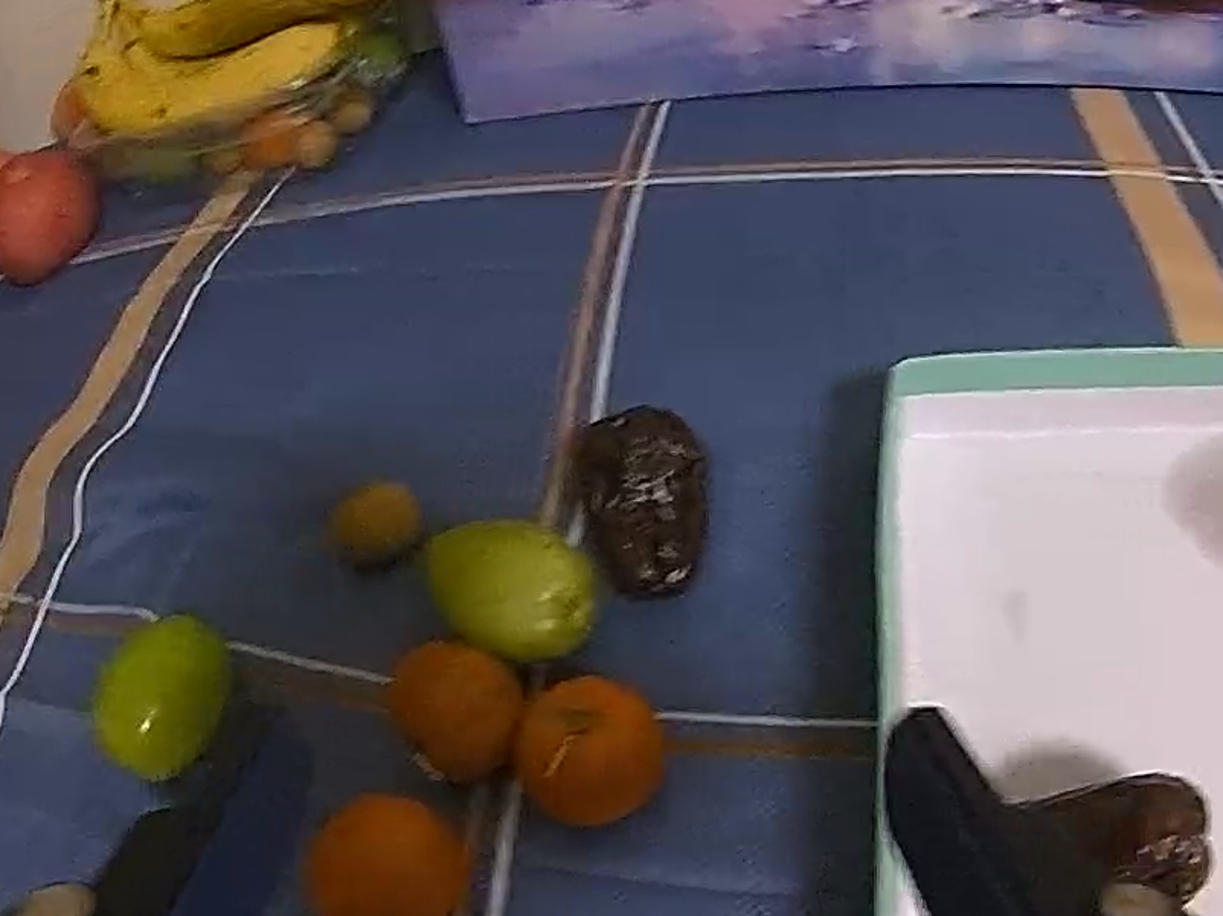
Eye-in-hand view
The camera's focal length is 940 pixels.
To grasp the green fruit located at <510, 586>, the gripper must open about 4cm.
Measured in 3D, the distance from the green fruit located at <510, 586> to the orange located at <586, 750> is 5cm.
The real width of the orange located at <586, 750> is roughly 3cm.
